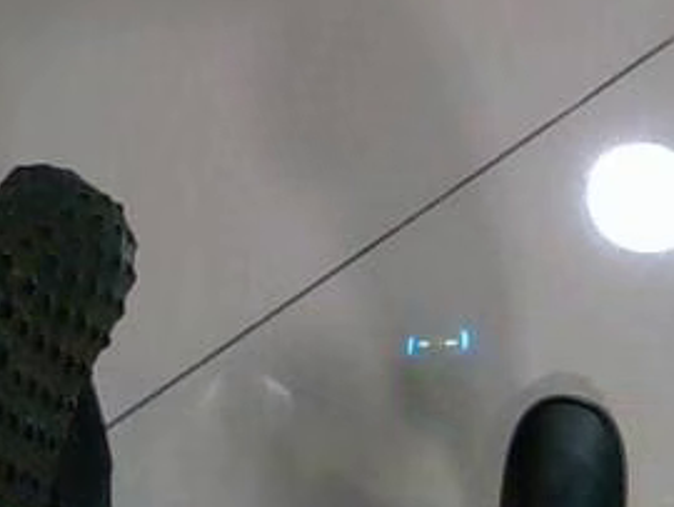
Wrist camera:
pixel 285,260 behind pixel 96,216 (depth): 53.1 centimeters.
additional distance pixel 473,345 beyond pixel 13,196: 51.4 centimeters.
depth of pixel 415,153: 61.1 centimeters.
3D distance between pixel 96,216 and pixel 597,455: 52.0 centimeters.
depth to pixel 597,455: 57.7 centimeters.
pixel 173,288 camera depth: 64.4 centimeters.
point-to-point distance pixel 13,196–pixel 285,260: 53.3 centimeters.
